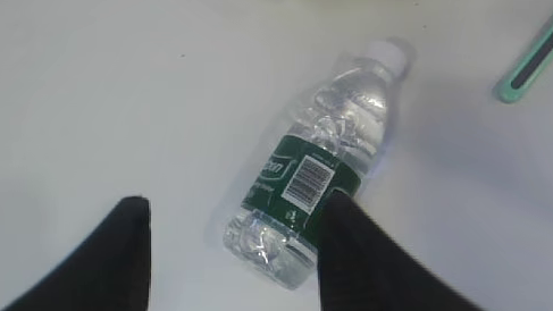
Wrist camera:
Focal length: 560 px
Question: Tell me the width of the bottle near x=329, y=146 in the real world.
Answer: about 0.055 meters

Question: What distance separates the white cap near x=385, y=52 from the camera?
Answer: about 0.388 meters

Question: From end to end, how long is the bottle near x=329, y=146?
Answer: about 0.177 meters

